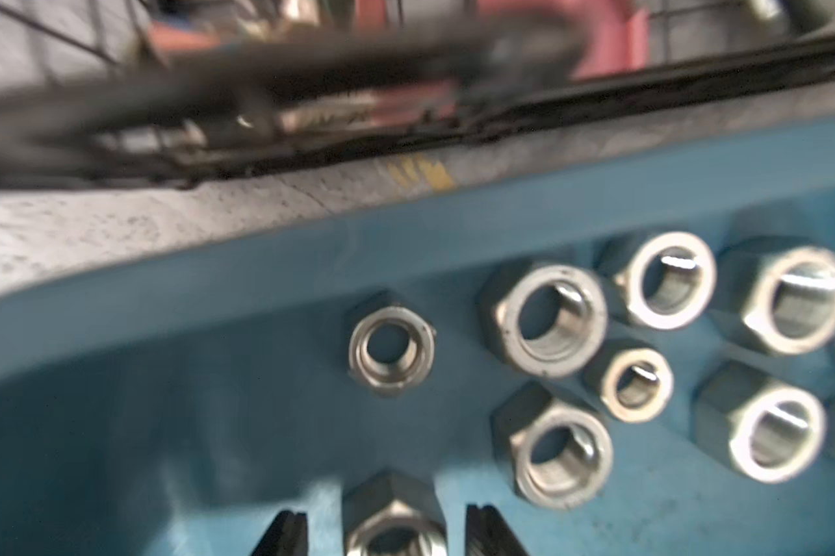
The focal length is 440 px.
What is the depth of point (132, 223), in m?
0.09
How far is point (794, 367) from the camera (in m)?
0.11
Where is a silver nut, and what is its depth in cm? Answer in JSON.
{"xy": [390, 511], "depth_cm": 9.8}
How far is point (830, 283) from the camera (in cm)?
9.9
